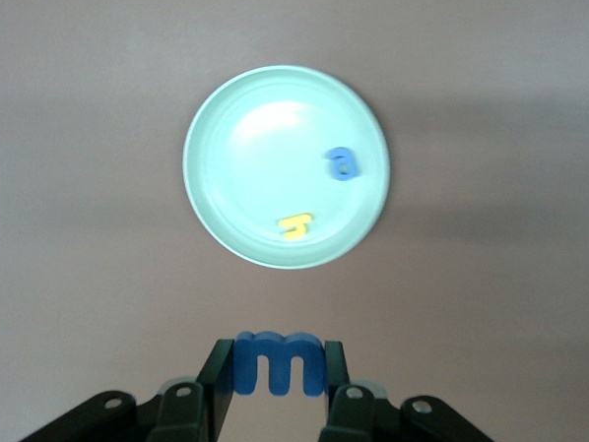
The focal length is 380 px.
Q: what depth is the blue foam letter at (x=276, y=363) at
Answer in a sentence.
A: The image puts the blue foam letter at (x=276, y=363) at a depth of 0.147 m.
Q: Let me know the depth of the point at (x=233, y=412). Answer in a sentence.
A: Measured from the camera, the point at (x=233, y=412) is 0.517 m away.
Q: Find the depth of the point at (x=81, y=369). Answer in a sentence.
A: The depth of the point at (x=81, y=369) is 0.525 m.
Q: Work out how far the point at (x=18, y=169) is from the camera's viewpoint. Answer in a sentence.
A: Measured from the camera, the point at (x=18, y=169) is 0.437 m away.
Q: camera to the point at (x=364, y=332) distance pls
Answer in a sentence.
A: The camera is separated from the point at (x=364, y=332) by 0.448 m.
